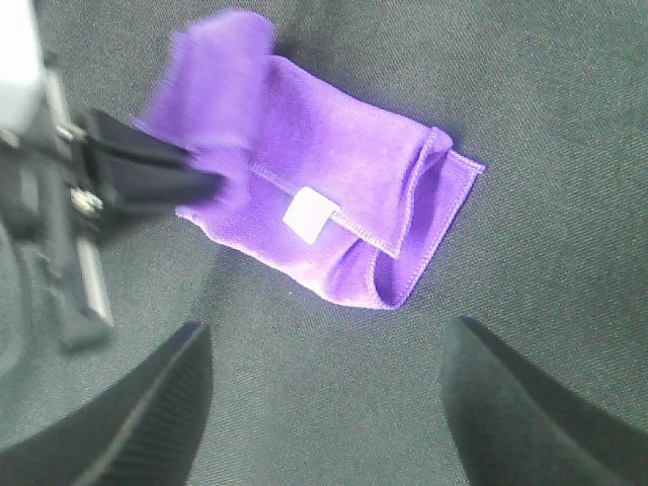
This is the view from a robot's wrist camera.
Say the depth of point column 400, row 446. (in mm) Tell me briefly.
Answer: Roughly 297 millimetres from the viewpoint.
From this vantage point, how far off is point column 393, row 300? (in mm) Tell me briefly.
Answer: It's roughly 296 millimetres from the lens.
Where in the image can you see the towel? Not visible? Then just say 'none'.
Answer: column 334, row 203
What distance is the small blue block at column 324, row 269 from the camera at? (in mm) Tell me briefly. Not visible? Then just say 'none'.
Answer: none
